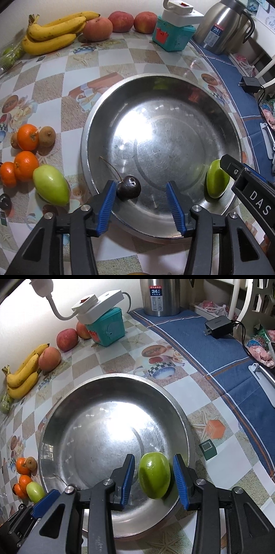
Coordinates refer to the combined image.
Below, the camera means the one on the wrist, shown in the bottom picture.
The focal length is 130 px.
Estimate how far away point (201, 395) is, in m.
0.192
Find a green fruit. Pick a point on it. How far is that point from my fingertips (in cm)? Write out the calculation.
Where the fingertips would meet: pixel (153, 460), depth: about 12.9 cm
Green fruit: pixel (154, 475), depth: about 12.7 cm
Ahead = object depth - fingertip depth = 12.7 - 12.9 = -0.2 cm
Right of the fingertips: about 0.1 cm
Down from the fingertips: about 1.6 cm
Distance = sqrt(ahead^2 + right^2 + down^2) = sqrt((-0.2)^2 + 0.1^2 + 1.6^2) = 1.6 cm
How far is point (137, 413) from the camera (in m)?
0.189
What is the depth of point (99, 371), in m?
0.229
